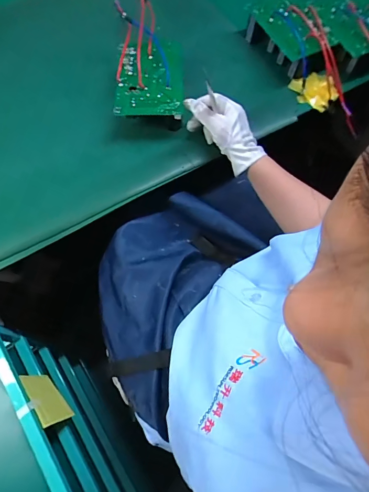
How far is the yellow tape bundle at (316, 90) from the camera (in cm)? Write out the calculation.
Edge pixels: (288, 88), (336, 88)
True size: about 9.1 cm
Apparent size = 336 - 288 = 48 px
Focal length: about 340 px
Depth = focal length * true size / apparent size = 340 * 9.1 / 48 = 64.5 cm
